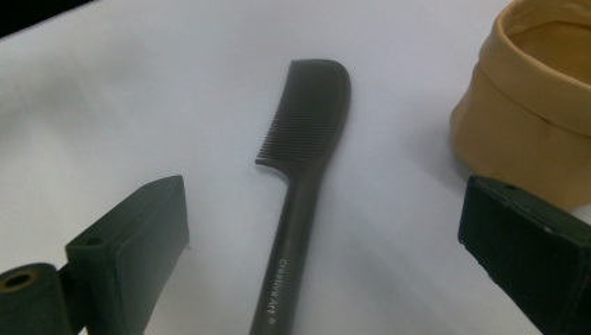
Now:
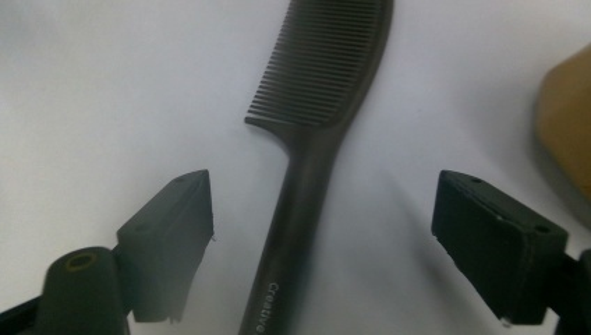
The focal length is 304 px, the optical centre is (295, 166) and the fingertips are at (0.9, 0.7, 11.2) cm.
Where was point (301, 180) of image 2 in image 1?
[296, 199]
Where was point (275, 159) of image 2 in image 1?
[277, 190]
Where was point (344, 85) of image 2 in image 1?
[325, 129]
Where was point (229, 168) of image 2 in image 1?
[242, 198]
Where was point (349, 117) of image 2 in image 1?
[329, 153]
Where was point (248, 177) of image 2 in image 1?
[257, 204]
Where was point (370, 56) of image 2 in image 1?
[339, 112]
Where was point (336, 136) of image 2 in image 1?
[320, 166]
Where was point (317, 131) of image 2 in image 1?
[307, 162]
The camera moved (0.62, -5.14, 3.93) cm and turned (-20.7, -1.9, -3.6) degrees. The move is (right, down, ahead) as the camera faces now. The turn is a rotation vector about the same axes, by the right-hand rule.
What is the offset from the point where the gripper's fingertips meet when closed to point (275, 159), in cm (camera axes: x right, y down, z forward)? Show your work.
Same point in image 1: (277, 190)
Lens distortion: small
Corrected for the turn = (277, 190) rotated by (20.7, 1.9, 3.6) degrees = (289, 77)
Parallax in y = 77 − 159 = -82 px
Pixels from centre = 77 − 166 = -89 px
Depth = (focal length × move down − pixels from centre × move ahead) ÷ parallax = (304 × (-5.14) − (-89) × 3.93) ÷ (-82) = (-1562.56 − (-349.77)) ÷ (-82) = -1212.79 ÷ (-82) = 14.8 cm
Right of the camera = (x − centre x) × depth ÷ focal length = (275 − 295) × 14.8 ÷ 304 = -1.0 cm
Down from the camera = (y − centre y) × depth ÷ focal length = (159 − 166) × 14.8 ÷ 304 = -0.3 cm
From the fingertips = (right, down, depth) − fingertips = (-1.0, -0.3, 14.8) − (0.9, 0.7, 11.2) = (-1.9, -1.0, 3.6) cm
Between the fingers? no
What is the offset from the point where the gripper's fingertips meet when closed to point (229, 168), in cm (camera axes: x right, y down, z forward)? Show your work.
Same point in image 1: (242, 198)
Lens distortion: small
Corrected for the turn = (242, 198) rotated by (20.7, 1.9, 3.6) degrees = (253, 83)
Parallax in y = 83 − 168 = -85 px
Pixels from centre = 83 − 166 = -83 px
Depth = (focal length × move down − pixels from centre × move ahead) ÷ parallax = (304 × (-5.14) − (-83) × 3.93) ÷ (-85) = (-1562.56 − (-326.19)) ÷ (-85) = -1236.37 ÷ (-85) = 14.5 cm
Right of the camera = (x − centre x) × depth ÷ focal length = (229 − 295) × 14.5 ÷ 304 = -3.1 cm
Down from the camera = (y − centre y) × depth ÷ focal length = (168 − 166) × 14.5 ÷ 304 = 0.1 cm
From the fingertips = (right, down, depth) − fingertips = (-3.1, 0.1, 14.5) − (0.9, 0.7, 11.2) = (-4.0, -0.6, 3.3) cm
Between the fingers? no
